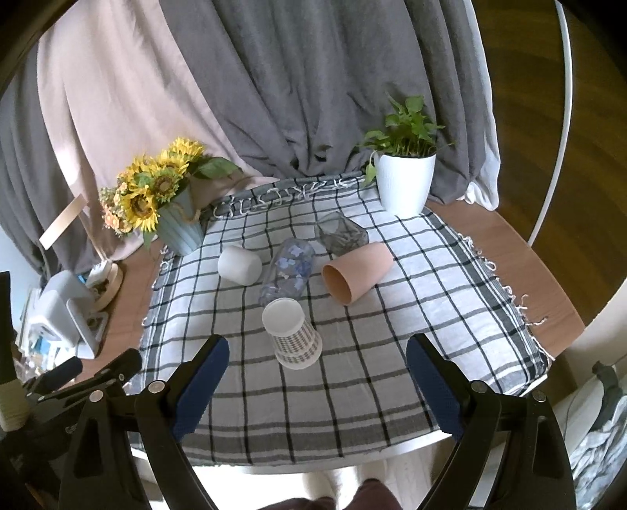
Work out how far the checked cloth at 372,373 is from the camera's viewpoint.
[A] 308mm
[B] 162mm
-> [A] 308mm
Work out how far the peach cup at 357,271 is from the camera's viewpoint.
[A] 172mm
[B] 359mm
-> [B] 359mm
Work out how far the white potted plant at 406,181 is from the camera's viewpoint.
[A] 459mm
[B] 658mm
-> [A] 459mm
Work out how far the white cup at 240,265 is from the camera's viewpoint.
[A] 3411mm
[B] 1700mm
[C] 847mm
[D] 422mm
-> [D] 422mm
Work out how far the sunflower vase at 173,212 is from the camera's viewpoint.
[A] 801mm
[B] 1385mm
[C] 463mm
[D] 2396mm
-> [C] 463mm
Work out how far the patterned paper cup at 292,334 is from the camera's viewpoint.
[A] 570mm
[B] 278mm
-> [B] 278mm
